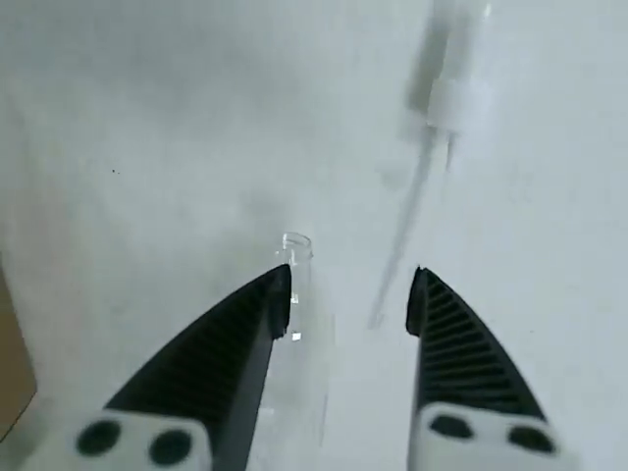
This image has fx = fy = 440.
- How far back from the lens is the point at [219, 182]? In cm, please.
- ~18.3 cm
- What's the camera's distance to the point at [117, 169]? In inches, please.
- ~7.1 in
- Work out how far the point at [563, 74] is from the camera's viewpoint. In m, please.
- ~0.170 m
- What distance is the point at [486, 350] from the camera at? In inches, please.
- ~3.9 in
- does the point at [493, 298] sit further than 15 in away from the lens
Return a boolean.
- false
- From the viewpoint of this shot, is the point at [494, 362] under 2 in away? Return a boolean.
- false
